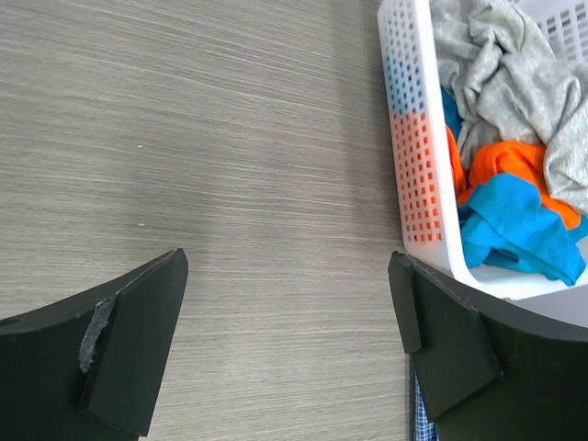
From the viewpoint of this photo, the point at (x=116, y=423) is 93 millimetres away.
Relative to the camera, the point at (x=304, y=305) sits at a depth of 333 millimetres.
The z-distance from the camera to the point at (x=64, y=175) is 269 millimetres.
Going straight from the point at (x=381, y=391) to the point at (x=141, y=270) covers 314 millimetres.
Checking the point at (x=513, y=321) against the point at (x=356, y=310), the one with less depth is the point at (x=513, y=321).
